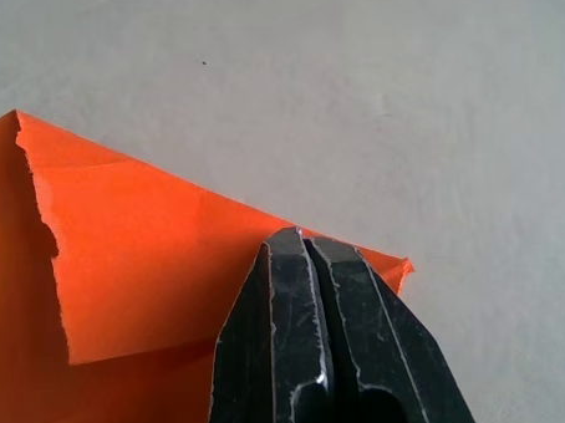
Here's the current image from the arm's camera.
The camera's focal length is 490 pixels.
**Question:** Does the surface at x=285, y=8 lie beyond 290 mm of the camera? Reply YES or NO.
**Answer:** NO

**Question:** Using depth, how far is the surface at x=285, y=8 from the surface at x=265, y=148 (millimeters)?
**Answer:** 52

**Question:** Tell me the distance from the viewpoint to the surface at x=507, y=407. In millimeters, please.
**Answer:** 95

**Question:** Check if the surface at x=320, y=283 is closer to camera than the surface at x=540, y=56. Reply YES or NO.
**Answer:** YES

